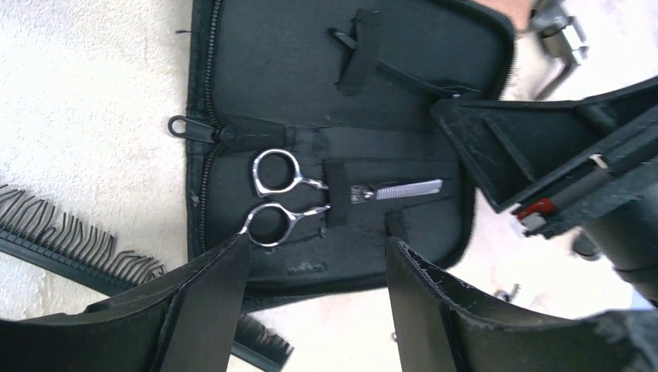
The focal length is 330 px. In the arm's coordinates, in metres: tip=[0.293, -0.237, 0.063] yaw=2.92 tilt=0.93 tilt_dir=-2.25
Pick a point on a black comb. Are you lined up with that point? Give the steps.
Black comb: at (46, 238)
Where the gripper would land, going straight down: (274, 227)
Gap right in the picture ≈ -0.101 m
Gap up in the picture ≈ 0.002 m
Picture right, in the arm's axes = (cos(yaw), sin(yaw)) = (cos(2.92), sin(2.92)) = (-0.976, 0.220)
Picture up, in the arm's axes = (-sin(yaw), cos(yaw)) = (-0.220, -0.976)
Move = gap right × picture right + gap up × picture up = -0.101 × (-0.976, 0.220) + 0.002 × (-0.220, -0.976) = (0.098, -0.024) m
Target = tip + move = (0.293, -0.237) + (0.098, -0.024) = (0.391, -0.261) m
Length of the move = √(0.098² + (-0.024)²) = 0.101 m
Lined up (within 0.02 m)? 0.101 ≥ 0.02, so no
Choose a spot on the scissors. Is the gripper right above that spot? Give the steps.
Scissors: at (366, 193)
Where the gripper would land, going straight down: (274, 227)
Gap right in the picture ≈ 0.061 m
Gap up in the picture ≈ 0.019 m
Picture right, in the arm's axes = (cos(yaw), sin(yaw)) = (cos(2.92), sin(2.92)) = (-0.976, 0.220)
Picture up, in the arm's axes = (-sin(yaw), cos(yaw)) = (-0.220, -0.976)
Move = gap right × picture right + gap up × picture up = 0.061 × (-0.976, 0.220) + 0.019 × (-0.220, -0.976) = (-0.064, -0.005) m
Target = tip + move = (0.293, -0.237) + (-0.064, -0.005) = (0.229, -0.242) m
Length of the move = √((-0.064)² + (-0.005)²) = 0.064 m
Lined up (within 0.02 m)? 0.064 ≥ 0.02, so no
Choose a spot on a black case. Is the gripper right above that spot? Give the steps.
Black case: at (270, 61)
Where the gripper would land, going straight down: (274, 227)
Gap right in the picture ≈ -0.008 m
Gap up in the picture ≈ 0.088 m
Picture right, in the arm's axes = (cos(yaw), sin(yaw)) = (cos(2.92), sin(2.92)) = (-0.976, 0.220)
Picture up, in the arm's axes = (-sin(yaw), cos(yaw)) = (-0.220, -0.976)
Move = gap right × picture right + gap up × picture up = -0.008 × (-0.976, 0.220) + 0.088 × (-0.220, -0.976) = (-0.012, -0.088) m
Target = tip + move = (0.293, -0.237) + (-0.012, -0.088) = (0.281, -0.325) m
Length of the move = √((-0.012)² + (-0.088)²) = 0.089 m
Lined up (within 0.02 m)? 0.089 ≥ 0.02, so no
